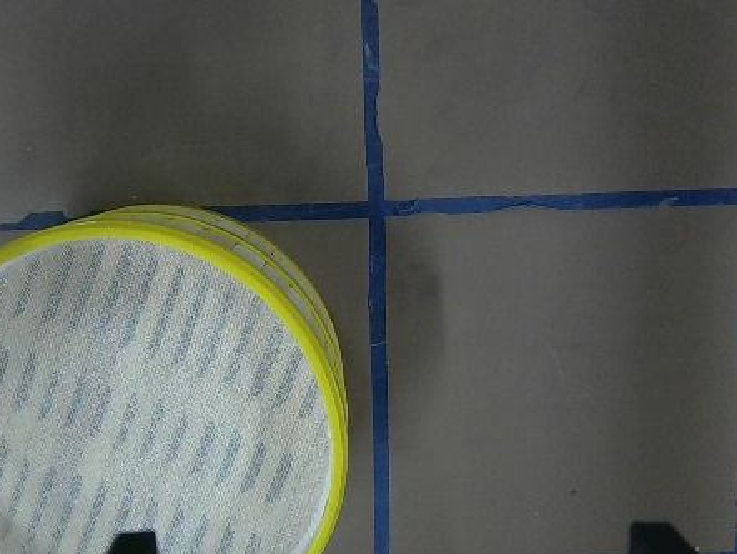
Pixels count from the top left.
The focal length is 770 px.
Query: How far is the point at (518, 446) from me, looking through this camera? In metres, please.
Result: about 0.496 m
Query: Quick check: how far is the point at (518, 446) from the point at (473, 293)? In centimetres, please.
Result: about 10.4 cm
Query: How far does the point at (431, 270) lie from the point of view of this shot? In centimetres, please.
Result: about 47.3 cm
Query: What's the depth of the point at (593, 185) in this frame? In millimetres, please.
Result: about 470 mm
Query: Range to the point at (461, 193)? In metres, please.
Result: about 0.466 m
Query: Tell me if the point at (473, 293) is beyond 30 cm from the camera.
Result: yes
